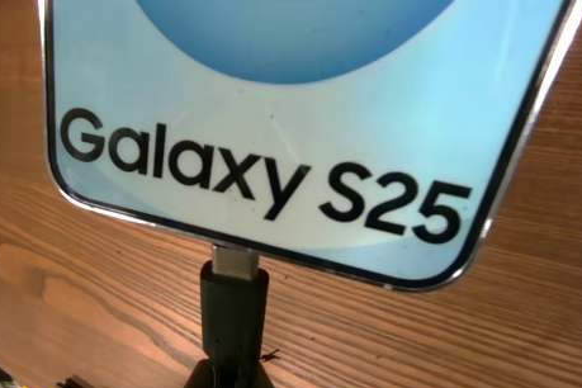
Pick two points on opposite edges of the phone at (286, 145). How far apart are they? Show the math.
Physical size ≈ 7.1 cm
Opposite edges: (47, 145), (524, 145)
Size in pixels = 524 - 47 = 477 px
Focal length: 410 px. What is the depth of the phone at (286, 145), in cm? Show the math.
Depth = focal length · physical size / size in pixels = 410 · 7.1 / 477 = 6.1 cm
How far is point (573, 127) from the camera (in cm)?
23.1
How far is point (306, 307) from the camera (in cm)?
33.0
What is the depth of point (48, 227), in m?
0.515
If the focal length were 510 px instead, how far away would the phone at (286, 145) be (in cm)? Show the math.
Depth = focal length · physical size / size in pixels = 510 · 7.1 / 477 = 7.6 cm
